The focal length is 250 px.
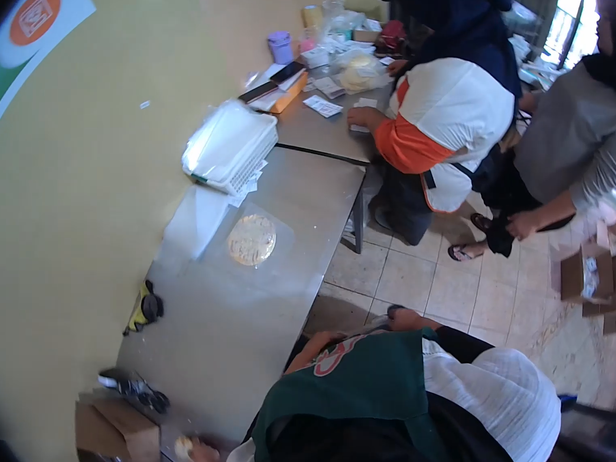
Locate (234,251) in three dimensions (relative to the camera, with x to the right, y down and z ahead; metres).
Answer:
(-0.216, 0.061, 0.707)

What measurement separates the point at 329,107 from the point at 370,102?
0.162 m

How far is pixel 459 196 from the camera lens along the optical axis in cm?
70.6

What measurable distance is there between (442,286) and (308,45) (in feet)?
5.014

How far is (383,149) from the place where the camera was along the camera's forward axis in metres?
0.588

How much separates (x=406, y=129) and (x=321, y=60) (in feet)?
2.747

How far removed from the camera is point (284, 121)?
3.055ft

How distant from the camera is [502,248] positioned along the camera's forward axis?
0.923m

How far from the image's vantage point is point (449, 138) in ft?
1.493

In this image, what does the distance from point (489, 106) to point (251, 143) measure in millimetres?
668

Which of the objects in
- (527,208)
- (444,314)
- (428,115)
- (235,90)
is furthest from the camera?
(444,314)

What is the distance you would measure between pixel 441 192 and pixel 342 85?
632 mm

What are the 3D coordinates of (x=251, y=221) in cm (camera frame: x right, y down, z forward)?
(-17.1, -2.8, 73.4)

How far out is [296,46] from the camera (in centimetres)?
104.0

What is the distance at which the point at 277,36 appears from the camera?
2.835ft

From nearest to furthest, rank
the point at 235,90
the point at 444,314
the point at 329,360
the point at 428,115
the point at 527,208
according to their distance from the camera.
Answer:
the point at 329,360, the point at 428,115, the point at 527,208, the point at 235,90, the point at 444,314

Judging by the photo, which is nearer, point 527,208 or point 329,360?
point 329,360

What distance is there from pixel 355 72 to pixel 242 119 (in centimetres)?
54.0

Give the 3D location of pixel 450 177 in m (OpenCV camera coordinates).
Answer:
(0.433, -0.166, 0.660)

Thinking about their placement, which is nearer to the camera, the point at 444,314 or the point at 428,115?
the point at 428,115

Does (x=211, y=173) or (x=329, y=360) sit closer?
(x=329, y=360)

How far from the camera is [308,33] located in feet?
3.385

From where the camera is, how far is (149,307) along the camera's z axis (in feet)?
2.221
